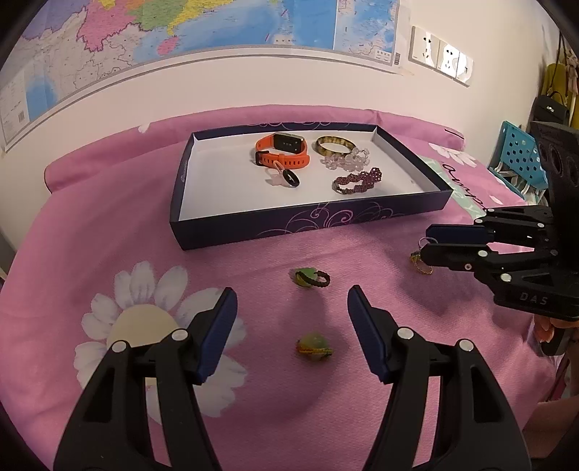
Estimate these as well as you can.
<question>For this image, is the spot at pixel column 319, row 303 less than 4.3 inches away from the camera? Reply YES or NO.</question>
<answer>NO</answer>
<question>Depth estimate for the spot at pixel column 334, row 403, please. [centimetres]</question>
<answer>Approximately 9.8 centimetres.</answer>
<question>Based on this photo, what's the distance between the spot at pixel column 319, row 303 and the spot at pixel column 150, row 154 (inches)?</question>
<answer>~11.8 inches</answer>
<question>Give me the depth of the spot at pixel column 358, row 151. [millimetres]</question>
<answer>Close to 273 millimetres.</answer>
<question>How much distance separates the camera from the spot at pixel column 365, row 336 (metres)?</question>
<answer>It's roughly 0.086 metres from the lens.</answer>
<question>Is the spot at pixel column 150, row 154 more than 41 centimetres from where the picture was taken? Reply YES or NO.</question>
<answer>NO</answer>
